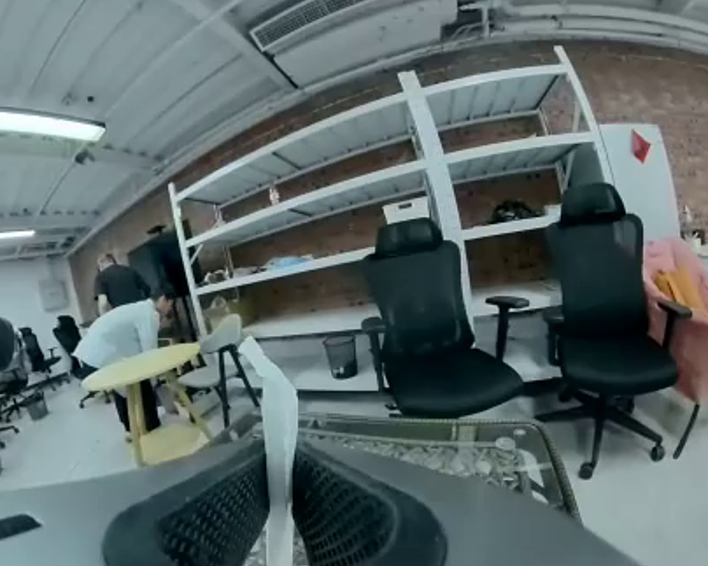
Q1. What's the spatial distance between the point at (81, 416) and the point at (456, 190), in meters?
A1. 4.11 metres

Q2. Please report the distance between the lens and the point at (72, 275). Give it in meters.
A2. 3.47 metres

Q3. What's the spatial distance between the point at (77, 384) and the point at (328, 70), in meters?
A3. 5.31 metres

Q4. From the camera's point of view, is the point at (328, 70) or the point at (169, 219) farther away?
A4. The point at (169, 219)

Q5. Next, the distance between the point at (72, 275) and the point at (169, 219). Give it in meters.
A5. 3.59 metres

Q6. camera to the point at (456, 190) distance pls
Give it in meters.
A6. 1.93 metres

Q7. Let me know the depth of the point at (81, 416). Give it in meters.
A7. 1.61 metres

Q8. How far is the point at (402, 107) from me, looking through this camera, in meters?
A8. 1.50 metres

